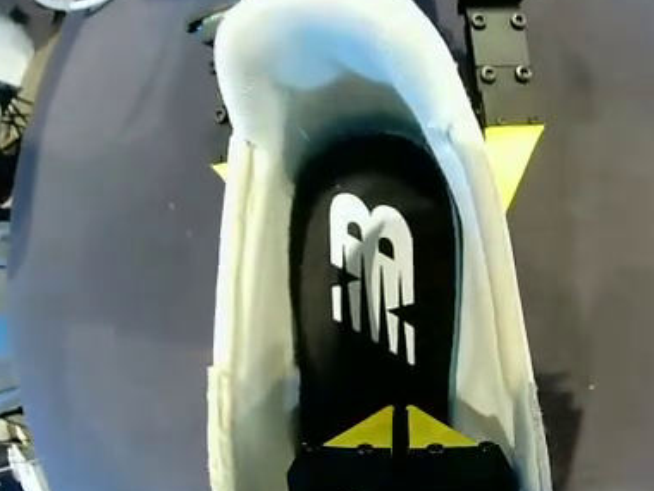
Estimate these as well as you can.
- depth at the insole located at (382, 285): 12 centimeters.
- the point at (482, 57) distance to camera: 10 centimeters.
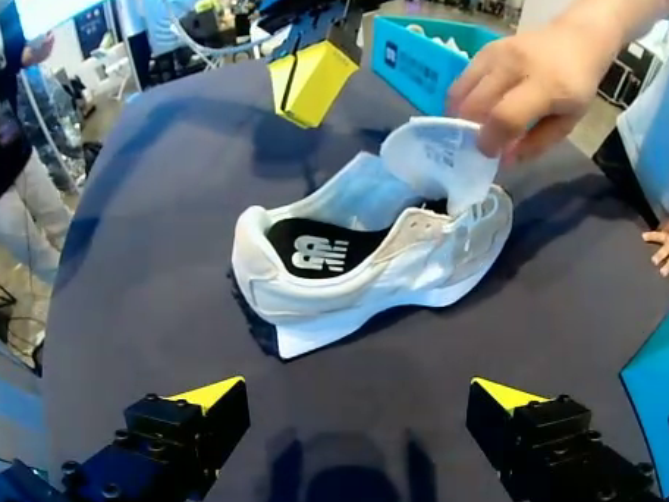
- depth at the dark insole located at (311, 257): 23 centimeters.
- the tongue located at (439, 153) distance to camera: 20 centimeters.
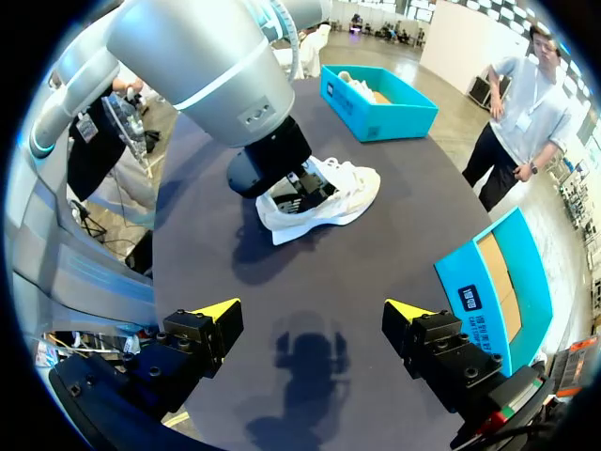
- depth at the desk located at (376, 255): 40 centimeters.
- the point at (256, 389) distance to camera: 27 centimeters.
